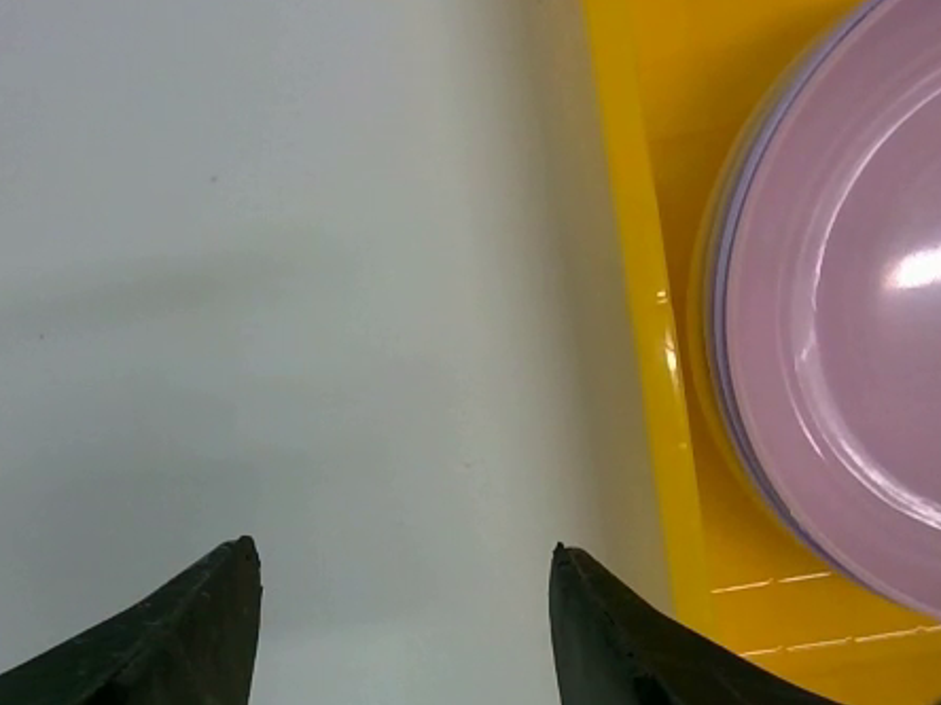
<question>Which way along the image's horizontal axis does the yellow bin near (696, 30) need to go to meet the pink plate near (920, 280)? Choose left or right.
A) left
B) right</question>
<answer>B</answer>
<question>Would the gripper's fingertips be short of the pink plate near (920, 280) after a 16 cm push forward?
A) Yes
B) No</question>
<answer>B</answer>
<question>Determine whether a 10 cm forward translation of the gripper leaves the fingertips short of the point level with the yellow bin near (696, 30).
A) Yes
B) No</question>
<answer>A</answer>
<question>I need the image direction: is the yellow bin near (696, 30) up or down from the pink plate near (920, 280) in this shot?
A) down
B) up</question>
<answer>B</answer>
